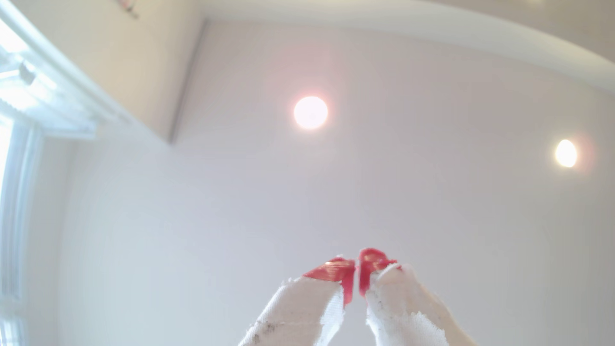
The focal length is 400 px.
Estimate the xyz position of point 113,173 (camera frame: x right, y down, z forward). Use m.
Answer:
(-0.474, -0.017, 0.783)

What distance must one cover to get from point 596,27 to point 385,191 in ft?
2.269

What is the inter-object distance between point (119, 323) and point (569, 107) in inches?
45.67

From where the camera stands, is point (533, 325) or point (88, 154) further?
point (88, 154)

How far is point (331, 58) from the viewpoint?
78.3 cm

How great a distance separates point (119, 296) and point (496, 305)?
80.9 centimetres

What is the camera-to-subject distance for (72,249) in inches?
30.19

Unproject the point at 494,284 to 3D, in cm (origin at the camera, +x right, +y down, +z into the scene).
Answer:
(34.0, 20.7, 69.5)

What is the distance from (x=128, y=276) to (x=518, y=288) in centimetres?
82.7

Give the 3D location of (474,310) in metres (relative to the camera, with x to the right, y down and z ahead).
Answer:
(0.299, 0.256, 0.690)

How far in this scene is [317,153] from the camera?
2.475 feet

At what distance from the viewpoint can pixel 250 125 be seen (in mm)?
772

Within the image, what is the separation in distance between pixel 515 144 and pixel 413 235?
0.292m

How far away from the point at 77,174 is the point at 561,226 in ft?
3.685

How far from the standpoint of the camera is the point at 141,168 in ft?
2.553

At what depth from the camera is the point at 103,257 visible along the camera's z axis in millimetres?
760

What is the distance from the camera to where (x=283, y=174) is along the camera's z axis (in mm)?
753

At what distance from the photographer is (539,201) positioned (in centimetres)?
71.2

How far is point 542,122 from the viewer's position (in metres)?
0.738
